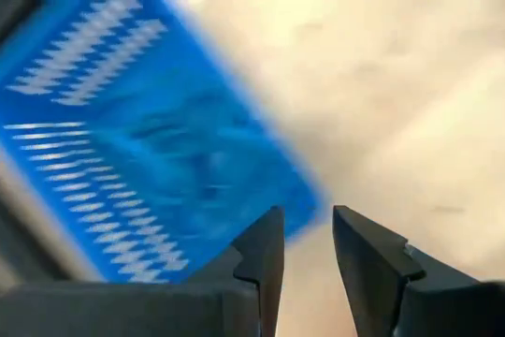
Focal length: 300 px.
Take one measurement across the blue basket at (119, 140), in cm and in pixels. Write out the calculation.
Physical size ≈ 12.3 cm
Edges: (49, 213), (227, 73)
Size in pixels = √((227 - 49)² + (213 - 73)²) = 226 px
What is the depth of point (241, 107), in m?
0.19
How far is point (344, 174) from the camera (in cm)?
19.0
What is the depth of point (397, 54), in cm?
17.9
